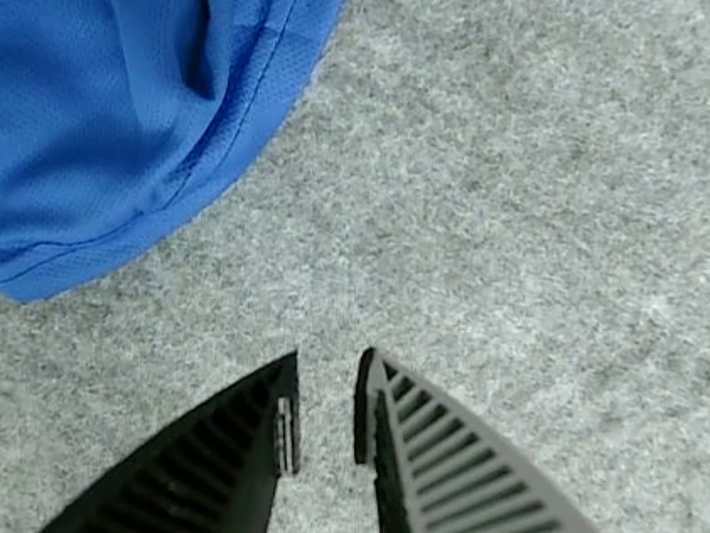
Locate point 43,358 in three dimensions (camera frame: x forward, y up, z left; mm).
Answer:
(190, -23, 78)

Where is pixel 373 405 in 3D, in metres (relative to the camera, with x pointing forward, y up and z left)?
(0.118, -0.021, -0.003)

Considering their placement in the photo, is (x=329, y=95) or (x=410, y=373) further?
(x=329, y=95)

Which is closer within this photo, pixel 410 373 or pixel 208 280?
pixel 410 373

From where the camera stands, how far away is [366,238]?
0.185 meters

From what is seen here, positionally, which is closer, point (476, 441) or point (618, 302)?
point (476, 441)

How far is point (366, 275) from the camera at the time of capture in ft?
0.617

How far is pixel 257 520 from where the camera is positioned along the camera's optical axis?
11.2 centimetres

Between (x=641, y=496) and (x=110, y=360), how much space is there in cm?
14.3

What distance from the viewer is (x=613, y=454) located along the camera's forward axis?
20.5cm

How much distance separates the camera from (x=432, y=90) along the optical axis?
17.6 centimetres

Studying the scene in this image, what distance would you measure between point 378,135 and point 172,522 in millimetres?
109

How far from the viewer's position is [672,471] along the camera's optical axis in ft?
0.678

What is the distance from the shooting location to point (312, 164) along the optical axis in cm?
17.9

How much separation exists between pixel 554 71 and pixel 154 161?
0.092 metres

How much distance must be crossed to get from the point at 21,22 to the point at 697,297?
0.168 metres

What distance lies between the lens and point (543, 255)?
189 millimetres

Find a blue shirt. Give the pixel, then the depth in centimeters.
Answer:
(48, 46), 15.5 centimeters
